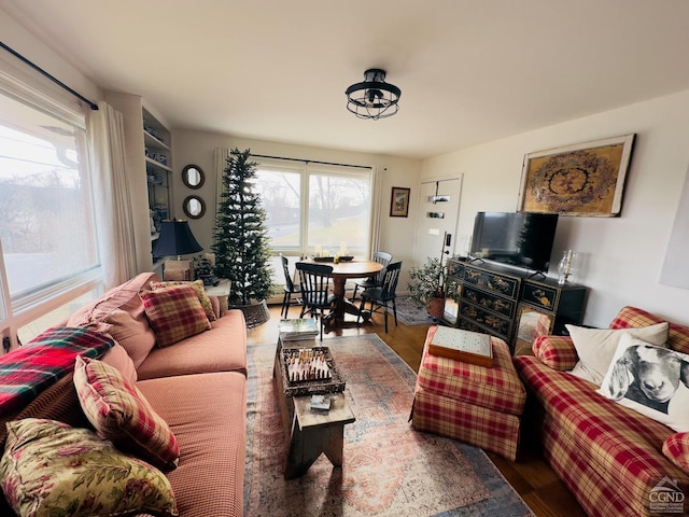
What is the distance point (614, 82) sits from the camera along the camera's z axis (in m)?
1.89

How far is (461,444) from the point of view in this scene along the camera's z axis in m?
1.82

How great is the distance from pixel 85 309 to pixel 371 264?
2.77 metres

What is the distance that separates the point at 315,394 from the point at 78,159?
2.47m

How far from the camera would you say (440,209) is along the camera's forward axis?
4.35m

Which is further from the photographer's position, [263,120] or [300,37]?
[263,120]

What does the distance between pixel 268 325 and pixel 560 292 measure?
2978 millimetres

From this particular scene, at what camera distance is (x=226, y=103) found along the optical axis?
8.71ft

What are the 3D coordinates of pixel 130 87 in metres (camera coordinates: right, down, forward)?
(-1.76, -1.41, 2.38)

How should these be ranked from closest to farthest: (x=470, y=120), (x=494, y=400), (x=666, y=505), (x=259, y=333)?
(x=666, y=505), (x=494, y=400), (x=470, y=120), (x=259, y=333)

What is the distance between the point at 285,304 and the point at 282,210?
1376mm

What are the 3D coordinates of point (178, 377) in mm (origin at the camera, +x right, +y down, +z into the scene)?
(-969, 693, 1677)

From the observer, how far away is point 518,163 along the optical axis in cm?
314

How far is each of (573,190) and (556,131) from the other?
1.99ft

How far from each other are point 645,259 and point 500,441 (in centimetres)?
176

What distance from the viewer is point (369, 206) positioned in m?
4.55

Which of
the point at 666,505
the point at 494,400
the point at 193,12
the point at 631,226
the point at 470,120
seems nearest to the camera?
the point at 666,505

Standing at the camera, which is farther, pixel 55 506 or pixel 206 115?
pixel 206 115

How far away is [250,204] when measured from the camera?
11.6ft

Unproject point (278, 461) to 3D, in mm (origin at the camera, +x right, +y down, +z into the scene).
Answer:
(-376, 1152, 1634)

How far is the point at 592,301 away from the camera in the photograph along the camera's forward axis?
249 centimetres

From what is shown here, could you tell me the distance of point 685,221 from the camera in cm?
194

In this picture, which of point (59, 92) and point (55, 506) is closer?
point (55, 506)
